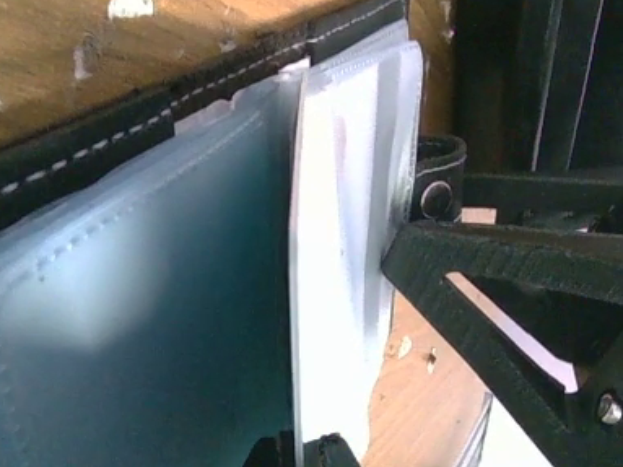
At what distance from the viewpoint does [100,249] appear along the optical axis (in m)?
0.068

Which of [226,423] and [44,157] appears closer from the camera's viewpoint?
[44,157]

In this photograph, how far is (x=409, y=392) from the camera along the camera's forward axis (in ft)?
0.891

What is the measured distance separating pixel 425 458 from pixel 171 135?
0.308 metres

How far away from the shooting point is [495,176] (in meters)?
0.192

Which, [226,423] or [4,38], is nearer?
[4,38]

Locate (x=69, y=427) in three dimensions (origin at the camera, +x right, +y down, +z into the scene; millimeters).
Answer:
(-26, 21, 68)

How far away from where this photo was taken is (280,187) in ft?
0.345

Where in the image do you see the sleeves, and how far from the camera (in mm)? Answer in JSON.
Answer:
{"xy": [106, 358], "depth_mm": 72}

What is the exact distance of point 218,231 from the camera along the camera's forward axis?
0.294 ft

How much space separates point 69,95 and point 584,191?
0.522 ft

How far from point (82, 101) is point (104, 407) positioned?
0.115 feet

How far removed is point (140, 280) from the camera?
75mm

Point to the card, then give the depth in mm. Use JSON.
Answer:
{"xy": [301, 257], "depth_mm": 96}

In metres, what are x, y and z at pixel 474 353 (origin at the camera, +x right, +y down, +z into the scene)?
(0.039, 0.029, 0.153)

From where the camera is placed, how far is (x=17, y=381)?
0.060 m

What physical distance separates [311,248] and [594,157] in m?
0.193

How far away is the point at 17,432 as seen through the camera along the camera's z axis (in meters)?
0.061
